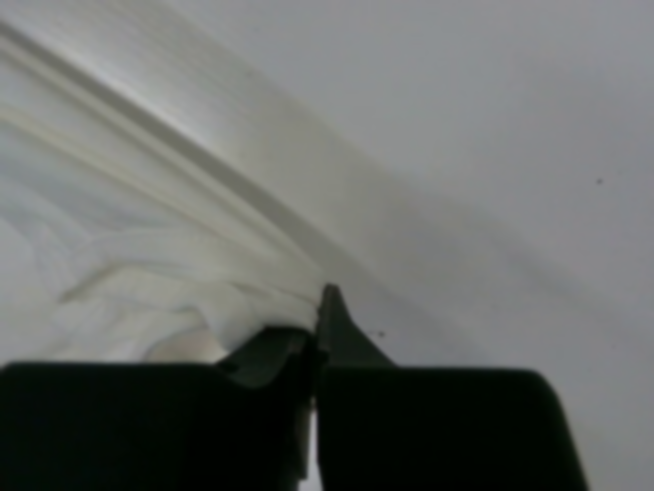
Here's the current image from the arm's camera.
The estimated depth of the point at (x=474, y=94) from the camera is 22.1 centimetres.
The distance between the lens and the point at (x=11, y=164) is 16.7 centimetres.
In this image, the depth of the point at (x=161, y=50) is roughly 18.5 centimetres.
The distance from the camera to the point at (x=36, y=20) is 17.7 centimetres.
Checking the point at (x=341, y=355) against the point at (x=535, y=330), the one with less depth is the point at (x=341, y=355).
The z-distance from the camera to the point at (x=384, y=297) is 23.2 centimetres.
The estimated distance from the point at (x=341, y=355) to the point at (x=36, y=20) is 20.5 centimetres.
